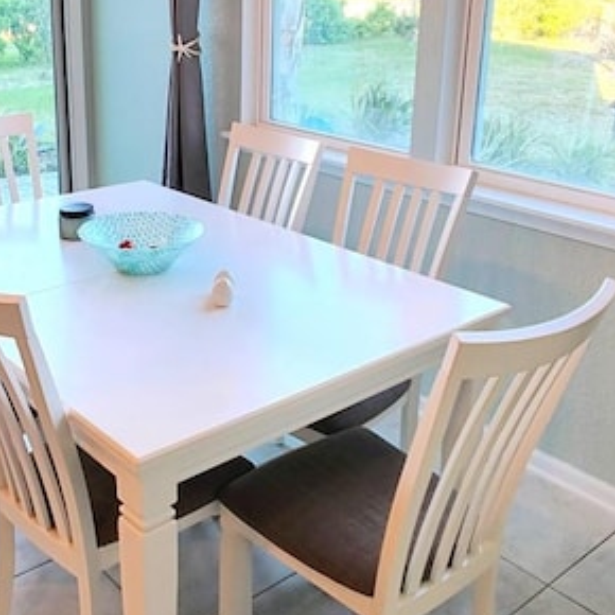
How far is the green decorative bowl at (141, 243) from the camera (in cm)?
218.6
